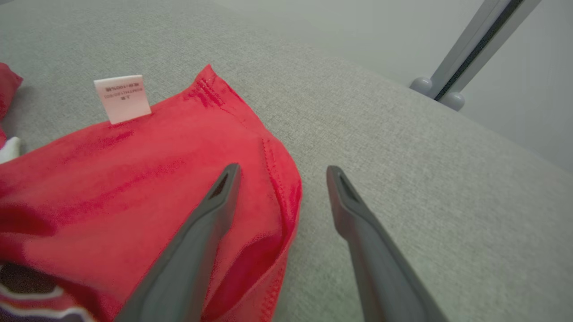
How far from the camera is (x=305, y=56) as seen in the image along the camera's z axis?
23.9 centimetres

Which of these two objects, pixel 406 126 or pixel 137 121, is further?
pixel 406 126

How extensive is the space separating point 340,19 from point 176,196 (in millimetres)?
520

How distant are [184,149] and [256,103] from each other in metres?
0.071

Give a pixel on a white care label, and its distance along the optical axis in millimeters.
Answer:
(121, 98), 131 millimeters

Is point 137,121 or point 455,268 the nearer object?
point 455,268

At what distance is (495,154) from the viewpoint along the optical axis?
7.30 inches

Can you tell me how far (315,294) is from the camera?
0.104 metres

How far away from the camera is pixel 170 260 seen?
61mm

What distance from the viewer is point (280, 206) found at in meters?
0.118

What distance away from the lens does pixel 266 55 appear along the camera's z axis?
225 mm

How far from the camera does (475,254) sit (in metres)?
0.124

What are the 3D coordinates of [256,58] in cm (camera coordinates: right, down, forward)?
(-2.8, -10.1, 21.9)

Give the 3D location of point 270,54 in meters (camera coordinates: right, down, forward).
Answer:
(-0.015, -0.109, 0.228)

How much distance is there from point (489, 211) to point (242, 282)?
0.549 ft

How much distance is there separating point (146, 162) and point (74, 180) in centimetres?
3.6

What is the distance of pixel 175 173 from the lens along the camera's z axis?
124 mm

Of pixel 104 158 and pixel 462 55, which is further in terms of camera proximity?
pixel 462 55
